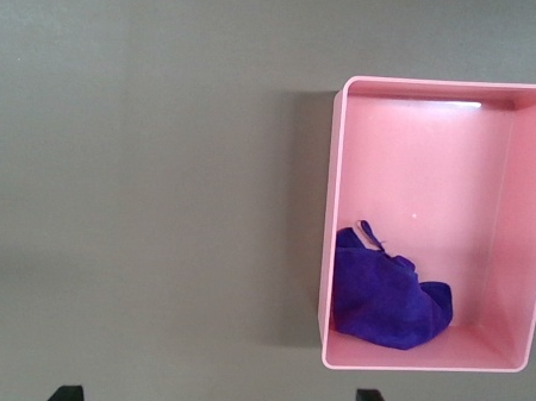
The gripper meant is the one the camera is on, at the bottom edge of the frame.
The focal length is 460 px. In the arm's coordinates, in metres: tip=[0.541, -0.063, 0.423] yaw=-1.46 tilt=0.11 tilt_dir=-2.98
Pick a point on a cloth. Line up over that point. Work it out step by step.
Cloth: at (390, 301)
Spot straight below the gripper: (241, 202)
Gap right in the image ≈ 0.180 m
Gap up in the image ≈ -0.118 m
Image right, in the arm's axes = (cos(yaw), sin(yaw)) = (cos(-1.46), sin(-1.46)) = (0.111, -0.994)
Image up, in the arm's axes = (-sin(yaw), cos(yaw)) = (0.994, 0.111)
Move = gap right × image right + gap up × image up = 0.180 × (0.111, -0.994) + (-0.118) × (0.994, 0.111) = (-0.097, -0.192) m
Target = tip + move = (0.541, -0.063) + (-0.097, -0.192) = (0.444, -0.255) m
Length of the move = √((-0.097)² + (-0.192)²) = 0.215 m
Lined up before moving (within 0.02 m)? 0.215 ≥ 0.02, so no
